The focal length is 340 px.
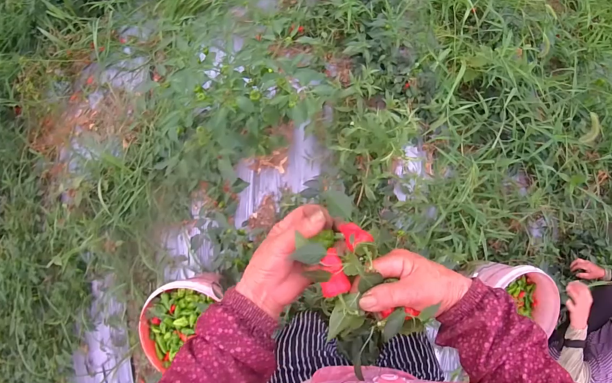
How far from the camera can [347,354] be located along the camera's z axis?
77.8 cm

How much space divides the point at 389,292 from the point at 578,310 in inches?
35.55

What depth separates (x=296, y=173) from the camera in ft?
4.142

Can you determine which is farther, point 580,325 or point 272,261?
point 580,325

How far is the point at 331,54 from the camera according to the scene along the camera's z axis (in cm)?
122.6

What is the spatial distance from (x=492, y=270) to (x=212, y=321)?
988 millimetres

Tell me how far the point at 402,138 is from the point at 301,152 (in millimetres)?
479

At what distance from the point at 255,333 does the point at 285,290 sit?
58 mm

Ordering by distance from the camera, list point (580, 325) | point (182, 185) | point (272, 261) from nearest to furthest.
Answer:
1. point (272, 261)
2. point (580, 325)
3. point (182, 185)

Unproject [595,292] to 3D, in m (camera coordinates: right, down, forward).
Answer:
(1.144, 0.389, 0.911)

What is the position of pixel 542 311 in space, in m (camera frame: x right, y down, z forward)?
(0.844, 0.424, 0.924)

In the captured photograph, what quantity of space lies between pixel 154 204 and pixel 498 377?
49.28 inches

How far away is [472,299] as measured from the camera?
0.969 feet

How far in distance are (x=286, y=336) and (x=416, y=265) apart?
556 mm

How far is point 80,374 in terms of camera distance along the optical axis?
109.8 centimetres

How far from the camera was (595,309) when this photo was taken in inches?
36.02

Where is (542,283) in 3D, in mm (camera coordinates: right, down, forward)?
(815, 313, 916)

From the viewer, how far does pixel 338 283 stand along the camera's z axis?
298 mm

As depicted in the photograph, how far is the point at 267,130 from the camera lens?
1.274 meters

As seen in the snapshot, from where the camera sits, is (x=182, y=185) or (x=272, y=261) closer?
(x=272, y=261)

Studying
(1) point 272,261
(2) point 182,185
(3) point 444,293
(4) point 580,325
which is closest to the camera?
(3) point 444,293

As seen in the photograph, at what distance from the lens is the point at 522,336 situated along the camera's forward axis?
0.268 meters
